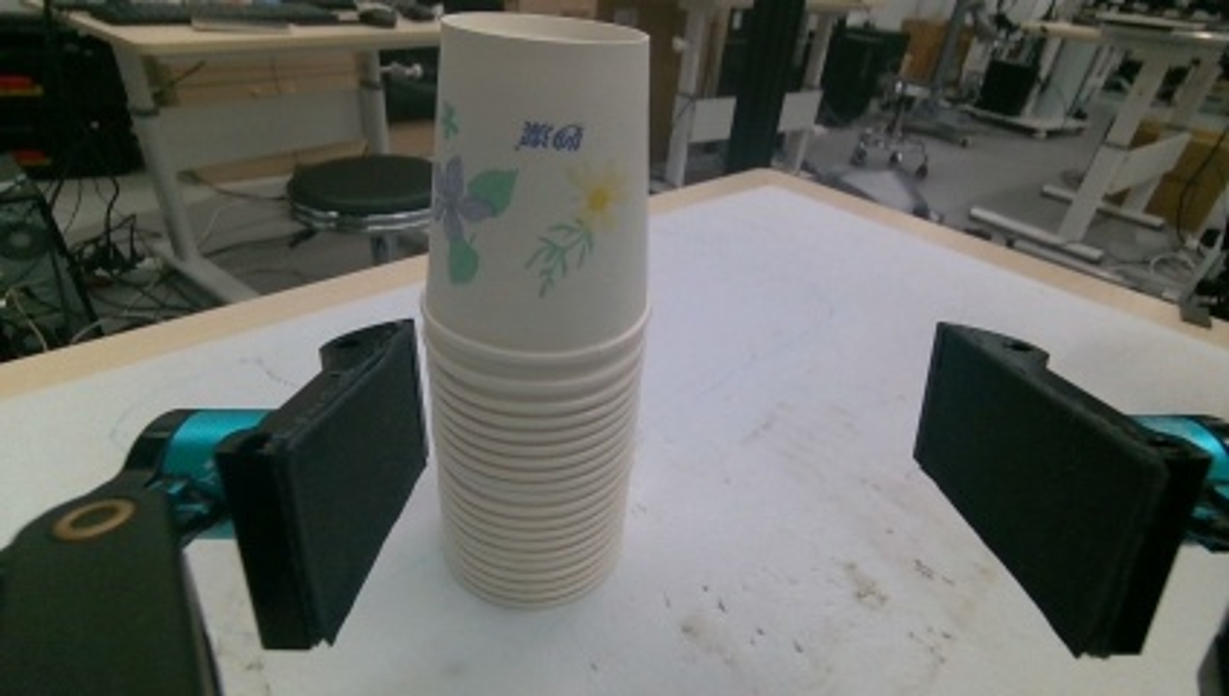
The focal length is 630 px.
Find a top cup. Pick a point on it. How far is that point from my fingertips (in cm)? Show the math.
Where the fingertips would meet: pixel (668, 389), depth ≈ 11.4 cm
Top cup: pixel (540, 245), depth ≈ 16.0 cm
Forward = object depth - fingertip depth = 16.0 - 11.4 = 4.6 cm
Right of the fingertips ≈ -2.8 cm
Down from the fingertips ≈ -3.4 cm
Straight-line distance = sqrt(forward^2 + right^2 + down^2) = sqrt(4.6^2 + (-2.8)^2 + (-3.4)^2) = 6.4 cm
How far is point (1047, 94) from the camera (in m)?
4.42
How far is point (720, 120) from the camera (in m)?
2.30
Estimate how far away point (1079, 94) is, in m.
4.58
